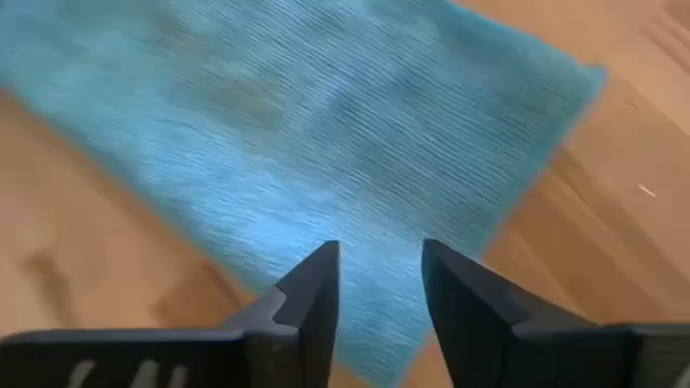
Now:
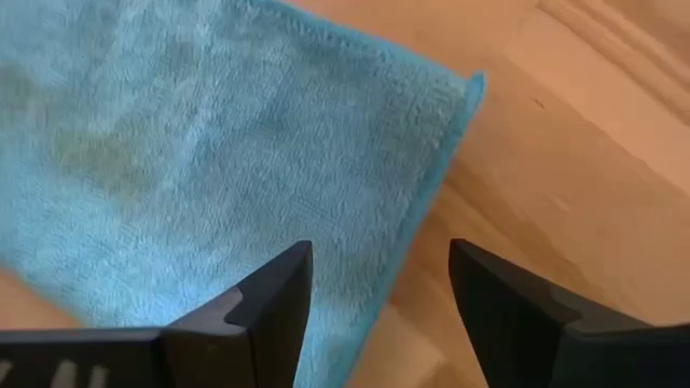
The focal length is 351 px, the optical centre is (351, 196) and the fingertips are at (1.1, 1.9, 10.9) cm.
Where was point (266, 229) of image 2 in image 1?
[382, 176]
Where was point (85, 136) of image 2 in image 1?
[225, 76]
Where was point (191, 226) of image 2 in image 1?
[310, 165]
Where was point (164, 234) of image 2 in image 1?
[283, 169]
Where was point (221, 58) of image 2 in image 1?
[369, 29]
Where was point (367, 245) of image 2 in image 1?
[477, 197]
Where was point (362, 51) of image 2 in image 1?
[502, 37]
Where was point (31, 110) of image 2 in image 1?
[178, 48]
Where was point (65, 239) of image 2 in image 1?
[186, 160]
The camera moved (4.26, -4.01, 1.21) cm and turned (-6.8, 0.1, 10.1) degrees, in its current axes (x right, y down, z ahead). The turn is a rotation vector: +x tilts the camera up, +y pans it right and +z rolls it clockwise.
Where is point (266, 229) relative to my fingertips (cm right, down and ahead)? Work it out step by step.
Match in image 1: (382, 176)
Lens distortion: small
With the camera's turn undone = (382, 176) rotated by (6.8, -0.1, -10.1) degrees = (374, 129)
Shift in x = 374 - 266 = 108 px
Pixels from centre = 374 - 351 = 23 px
Depth = (focal length × move right - pixels from centre × move ahead) / shift = (351 × 4.26 - 23 × 1.21) / 108 = (1495.26 - 27.83) / 108 = 1467.43 / 108 = 13.6 cm
Right of the camera = (x - centre x) × depth / focal length = (266 - 351) × 13.6 / 351 = -3.3 cm
Down from the camera = (y - centre y) × depth / focal length = (229 - 196) × 13.6 / 351 = 1.3 cm
Offset = (right, down, depth) - fingertips = (-3.3, 1.3, 13.6) - (1.1, 1.9, 10.9) = (-4.4, -0.6, 2.7) cm
Would the fingertips close on that exact spot? no
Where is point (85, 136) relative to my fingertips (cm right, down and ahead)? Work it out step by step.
Match in image 1: (225, 76)
Lens distortion: small
With the camera's turn undone = (225, 76) rotated by (6.8, -0.1, -10.1) degrees = (195, 53)
Shift in x = 195 - 85 = 110 px
Pixels from centre = 195 - 351 = -156 px
Depth = (focal length × move right - pixels from centre × move ahead) / shift = (351 × 4.26 - (-156) × 1.21) / 110 = (1495.26 - (-188.76)) / 110 = 1684.02 / 110 = 15.3 cm
Right of the camera = (x - centre x) × depth / focal length = (85 - 351) × 15.3 / 351 = -11.6 cm
Down from the camera = (y - centre y) × depth / focal length = (136 - 196) × 15.3 / 351 = -2.6 cm
Offset = (right, down, depth) - fingertips = (-11.6, -2.6, 15.3) - (1.1, 1.9, 10.9) = (-12.7, -4.5, 4.4) cm
Would the fingertips close on that exact spot? no
